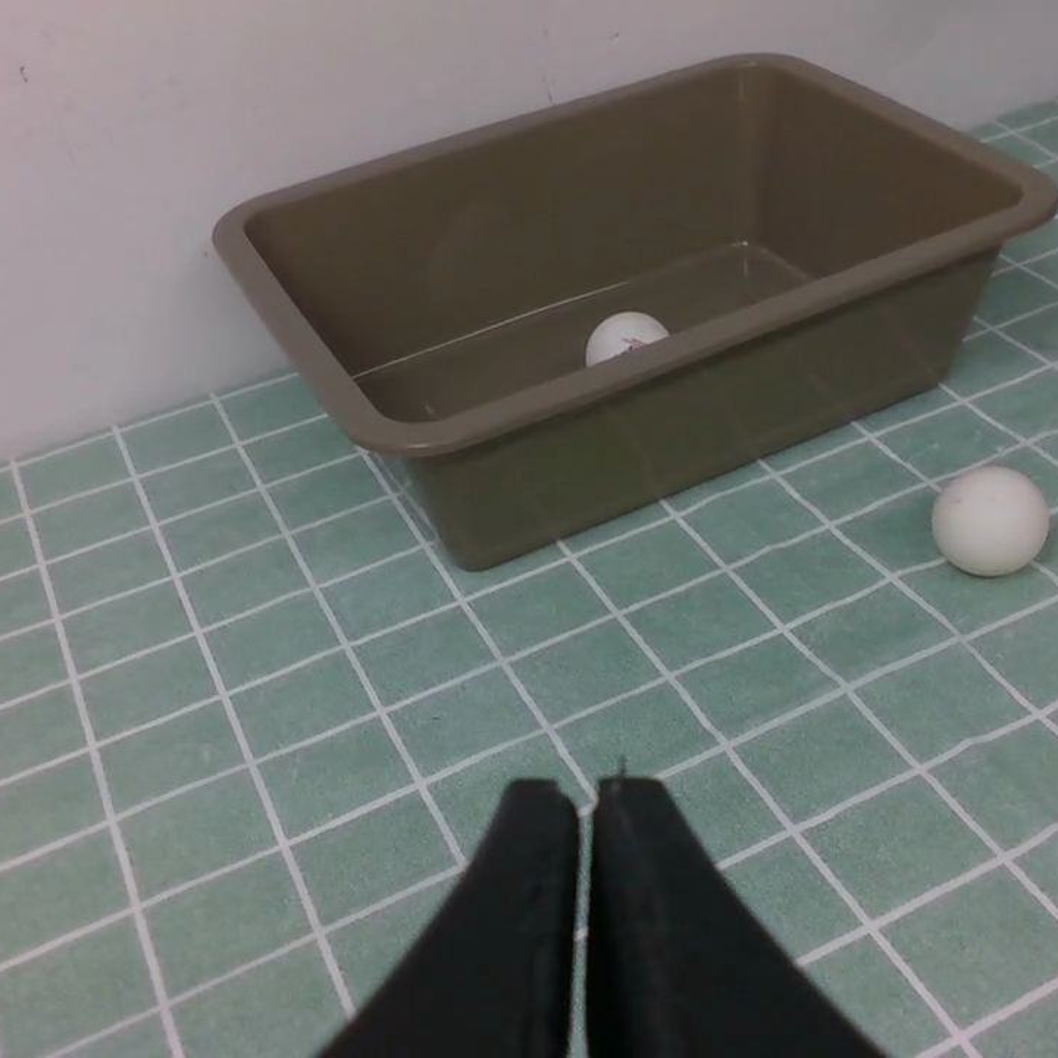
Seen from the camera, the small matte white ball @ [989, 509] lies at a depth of 48 cm.
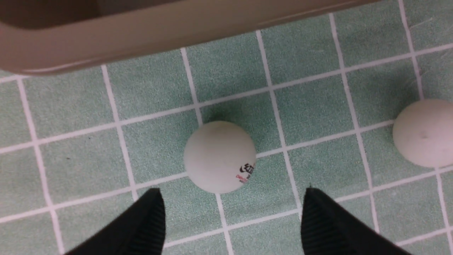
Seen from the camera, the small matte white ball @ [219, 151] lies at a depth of 16 cm.
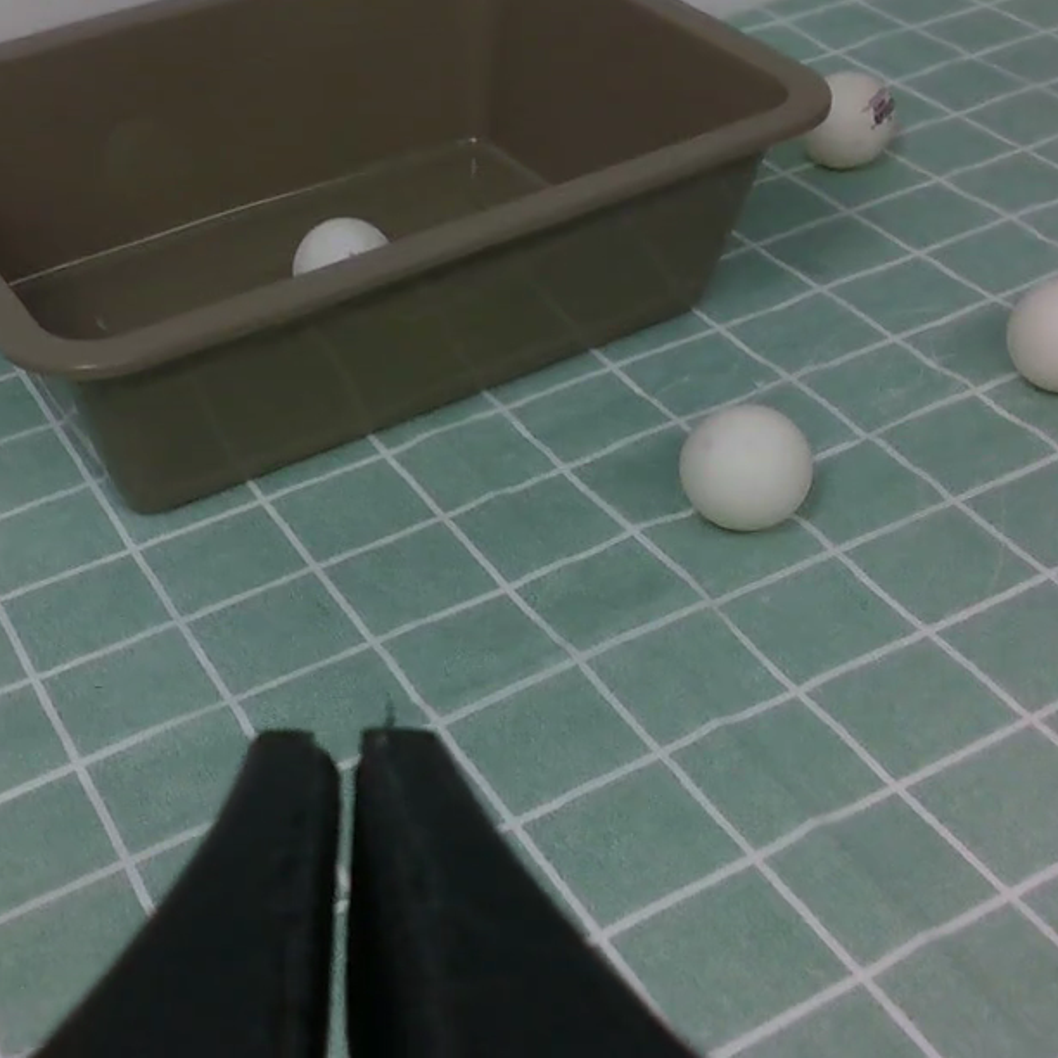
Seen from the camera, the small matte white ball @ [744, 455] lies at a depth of 48 cm.
